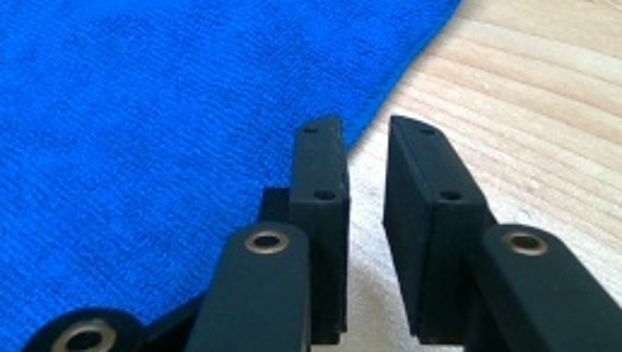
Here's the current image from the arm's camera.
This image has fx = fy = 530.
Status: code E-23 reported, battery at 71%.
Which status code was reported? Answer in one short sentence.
The reported status code is E-23.
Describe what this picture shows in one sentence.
A black two-fingered gripper is held over a light wooden surface that is partly covered by a bright blue cloth.
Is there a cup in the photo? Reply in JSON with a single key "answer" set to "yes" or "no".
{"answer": "no"}
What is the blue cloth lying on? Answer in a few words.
A light wooden surface
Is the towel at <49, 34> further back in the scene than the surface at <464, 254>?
yes
